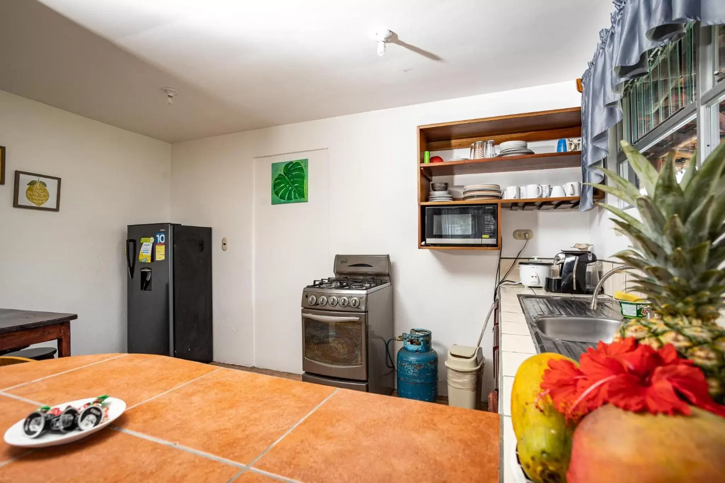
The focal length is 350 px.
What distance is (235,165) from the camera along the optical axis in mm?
3799

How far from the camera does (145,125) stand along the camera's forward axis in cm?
355

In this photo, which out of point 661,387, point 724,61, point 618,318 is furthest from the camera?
point 618,318

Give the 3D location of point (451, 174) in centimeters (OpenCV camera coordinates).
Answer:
(77, -57, 300)

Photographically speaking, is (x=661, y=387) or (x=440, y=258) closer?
(x=661, y=387)

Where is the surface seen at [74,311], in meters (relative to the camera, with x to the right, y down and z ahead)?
(-2.66, 0.65, 3.22)

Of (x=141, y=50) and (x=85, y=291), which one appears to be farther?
(x=85, y=291)

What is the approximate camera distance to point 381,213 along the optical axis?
319 cm

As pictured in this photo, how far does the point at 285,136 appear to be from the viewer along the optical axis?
359 cm

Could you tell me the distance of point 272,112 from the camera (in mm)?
3254

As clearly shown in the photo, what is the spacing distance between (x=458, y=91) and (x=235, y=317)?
3107mm

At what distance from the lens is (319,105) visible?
10.2 ft

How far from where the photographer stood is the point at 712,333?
1.23 feet

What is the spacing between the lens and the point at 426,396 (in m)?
2.63

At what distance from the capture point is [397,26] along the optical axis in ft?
6.56

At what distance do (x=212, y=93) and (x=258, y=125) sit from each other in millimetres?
776

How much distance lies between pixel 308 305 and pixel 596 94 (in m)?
2.31

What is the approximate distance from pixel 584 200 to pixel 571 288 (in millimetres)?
572

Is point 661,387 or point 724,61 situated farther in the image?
point 724,61

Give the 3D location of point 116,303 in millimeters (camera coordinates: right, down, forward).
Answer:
(-2528, 637, 3582)

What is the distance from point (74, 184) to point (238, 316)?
1.96 meters

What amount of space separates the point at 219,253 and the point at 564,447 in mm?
3897

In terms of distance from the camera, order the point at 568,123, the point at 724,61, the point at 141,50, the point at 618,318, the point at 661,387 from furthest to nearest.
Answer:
the point at 568,123 → the point at 141,50 → the point at 618,318 → the point at 724,61 → the point at 661,387
